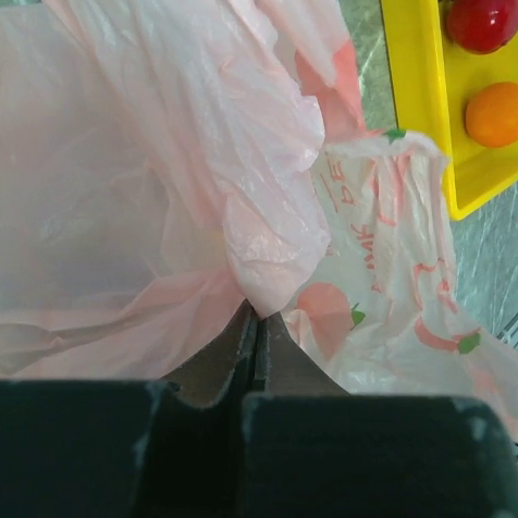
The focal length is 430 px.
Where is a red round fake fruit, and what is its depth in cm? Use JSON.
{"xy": [482, 23], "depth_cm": 44.4}
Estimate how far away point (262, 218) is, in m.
0.139
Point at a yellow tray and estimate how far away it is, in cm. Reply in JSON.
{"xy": [436, 76], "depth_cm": 39.0}
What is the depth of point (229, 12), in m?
0.141
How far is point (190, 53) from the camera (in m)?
0.139
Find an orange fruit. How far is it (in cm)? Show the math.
Position in the image: (500, 115)
Edge pixels: (495, 84), (503, 145)
Span in the image = √((503 - 495)² + (145 - 84)²) = 62 px
Actual span ≈ 7.3 cm
Depth = focal length × actual span / span in the image = 430 × 7.3 / 62 = 50.6 cm
